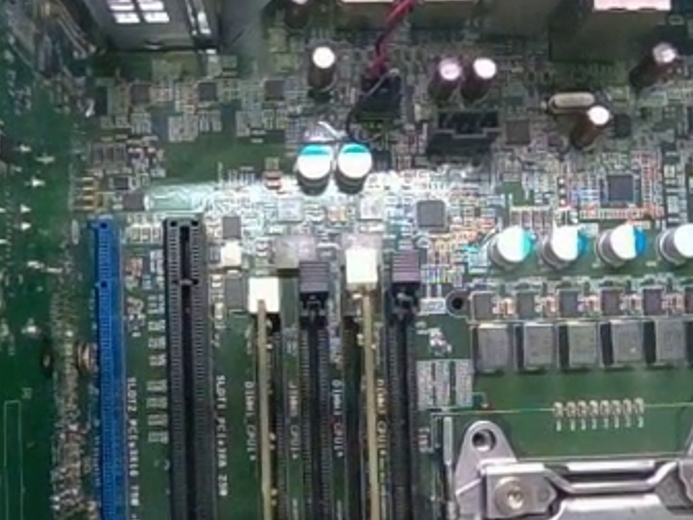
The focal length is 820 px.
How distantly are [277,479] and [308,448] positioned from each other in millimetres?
10

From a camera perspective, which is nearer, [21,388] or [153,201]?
[21,388]

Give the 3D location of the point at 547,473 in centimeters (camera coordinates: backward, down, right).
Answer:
(-18.5, 4.9, 4.6)

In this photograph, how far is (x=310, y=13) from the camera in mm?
198

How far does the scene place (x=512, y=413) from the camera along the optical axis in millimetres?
191

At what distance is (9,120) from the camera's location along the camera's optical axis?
5.15 inches

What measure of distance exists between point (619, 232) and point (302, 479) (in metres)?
0.093

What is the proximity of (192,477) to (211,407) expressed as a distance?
0.65 inches

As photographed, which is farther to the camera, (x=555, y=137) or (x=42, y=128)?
(x=555, y=137)

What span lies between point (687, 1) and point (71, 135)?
149 mm

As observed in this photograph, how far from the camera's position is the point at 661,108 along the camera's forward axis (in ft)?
0.667

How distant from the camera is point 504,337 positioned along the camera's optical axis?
0.189 m

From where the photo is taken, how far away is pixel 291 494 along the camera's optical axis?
0.603 feet

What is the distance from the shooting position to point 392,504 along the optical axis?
7.14 inches

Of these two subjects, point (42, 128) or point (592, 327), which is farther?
point (592, 327)

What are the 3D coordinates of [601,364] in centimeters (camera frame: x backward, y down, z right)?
(-19.3, 2.5, 6.0)

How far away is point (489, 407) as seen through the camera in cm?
19.1

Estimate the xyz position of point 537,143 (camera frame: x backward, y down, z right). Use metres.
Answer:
(-0.201, -0.028, 0.046)

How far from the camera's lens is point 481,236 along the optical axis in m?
0.197

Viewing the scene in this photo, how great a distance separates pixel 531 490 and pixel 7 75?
13.7cm

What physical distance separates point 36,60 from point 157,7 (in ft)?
0.131
